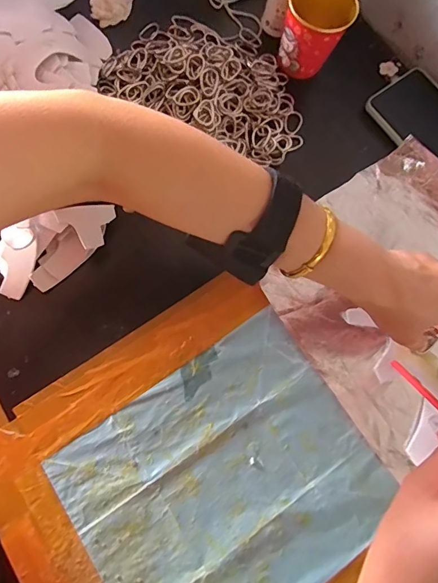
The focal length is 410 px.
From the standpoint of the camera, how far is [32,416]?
0.347 metres

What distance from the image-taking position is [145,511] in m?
0.346

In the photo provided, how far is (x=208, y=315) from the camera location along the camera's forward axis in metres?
0.389

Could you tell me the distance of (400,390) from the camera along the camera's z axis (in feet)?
1.322

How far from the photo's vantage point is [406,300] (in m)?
0.307

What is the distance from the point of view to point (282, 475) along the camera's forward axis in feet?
1.212

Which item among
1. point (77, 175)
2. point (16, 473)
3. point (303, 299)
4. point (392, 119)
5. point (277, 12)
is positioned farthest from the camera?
point (392, 119)

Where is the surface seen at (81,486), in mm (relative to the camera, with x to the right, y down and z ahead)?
(-115, 161, 342)

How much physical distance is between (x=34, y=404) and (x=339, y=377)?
274mm

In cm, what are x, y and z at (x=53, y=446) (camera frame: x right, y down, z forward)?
(-14.1, 13.1, 34.4)

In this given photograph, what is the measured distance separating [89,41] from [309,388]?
1.389ft

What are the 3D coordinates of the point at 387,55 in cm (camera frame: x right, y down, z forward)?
(19.2, -27.2, 48.6)

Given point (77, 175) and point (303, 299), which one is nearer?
point (77, 175)

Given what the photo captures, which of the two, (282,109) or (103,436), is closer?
(103,436)

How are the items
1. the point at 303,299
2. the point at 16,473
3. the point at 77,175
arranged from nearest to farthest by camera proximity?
the point at 77,175
the point at 16,473
the point at 303,299

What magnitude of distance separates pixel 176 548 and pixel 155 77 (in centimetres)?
44.4

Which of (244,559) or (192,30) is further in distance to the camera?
(192,30)

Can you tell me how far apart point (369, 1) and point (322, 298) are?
0.371m

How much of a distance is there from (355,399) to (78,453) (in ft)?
0.821

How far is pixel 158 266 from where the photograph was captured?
494mm

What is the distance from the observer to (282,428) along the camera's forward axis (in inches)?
14.93

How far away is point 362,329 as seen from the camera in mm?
411

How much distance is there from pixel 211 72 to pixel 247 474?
39.1cm
